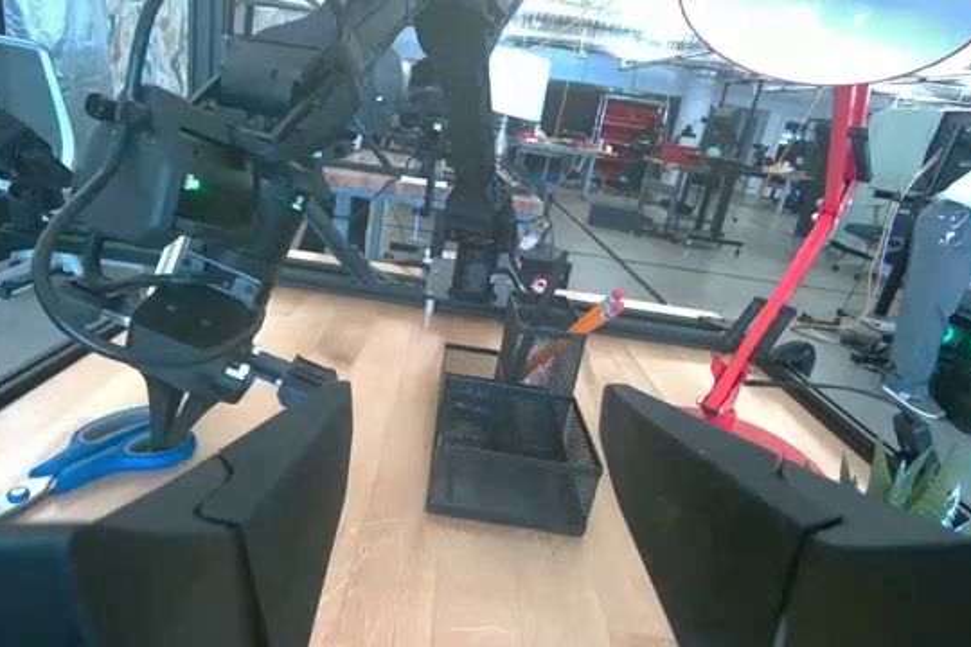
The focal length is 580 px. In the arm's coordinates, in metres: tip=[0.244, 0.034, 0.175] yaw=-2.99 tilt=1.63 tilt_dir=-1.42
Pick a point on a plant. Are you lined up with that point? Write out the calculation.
Plant: pixel (919, 487)
Spot straight below the gripper: below the image
Offset right in the image ≈ 0.235 m
Offset up in the image ≈ 0.135 m
Image right, in the arm's axes = (cos(yaw), sin(yaw)) = (cos(-2.99), sin(-2.99)) = (-0.989, -0.151)
Image up, in the arm's axes = (-sin(yaw), cos(yaw)) = (0.151, -0.989)
Move = offset right × image right + offset up × image up = 0.235 × (-0.989, -0.151) + 0.135 × (0.151, -0.989) = (-0.212, -0.169) m
Goal = tip + move = (0.244, 0.034) + (-0.212, -0.169) = (0.032, -0.135) m
Distance to move = √((-0.212)² + (-0.169)²) = 0.271 m
Lined up (within 0.02 m)? 0.271 ≥ 0.02, so no
